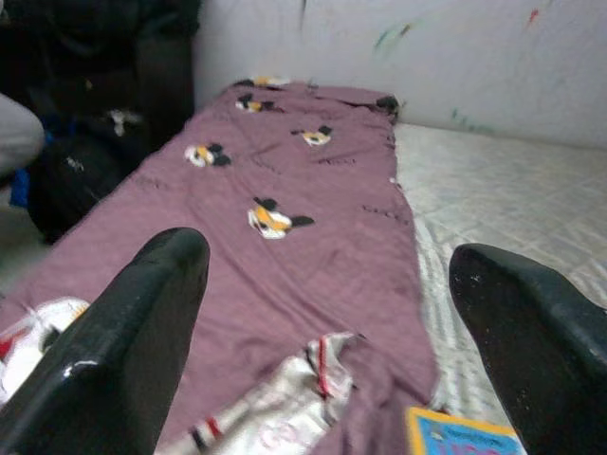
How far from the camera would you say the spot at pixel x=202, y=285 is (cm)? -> Roughly 10.1 centimetres.
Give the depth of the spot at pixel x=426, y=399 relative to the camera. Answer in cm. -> Roughly 45.5 centimetres.
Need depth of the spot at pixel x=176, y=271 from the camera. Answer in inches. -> Roughly 3.1 inches.
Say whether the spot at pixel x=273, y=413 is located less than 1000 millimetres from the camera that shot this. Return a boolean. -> True
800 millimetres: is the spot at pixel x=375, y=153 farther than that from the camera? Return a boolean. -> True
